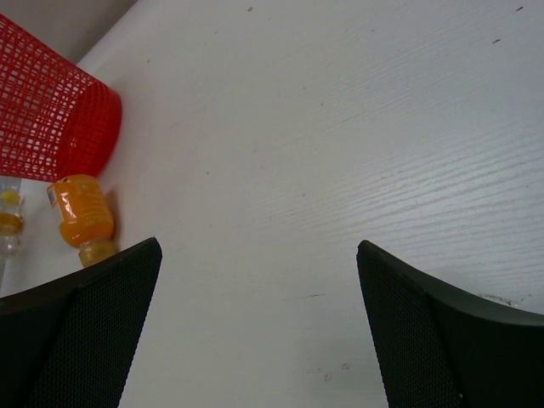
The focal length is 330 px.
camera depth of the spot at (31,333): 7.1 cm
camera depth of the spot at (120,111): 50.9 cm
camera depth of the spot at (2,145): 42.3 cm
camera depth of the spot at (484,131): 20.0 cm
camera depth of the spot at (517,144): 18.8 cm
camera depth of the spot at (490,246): 18.6 cm
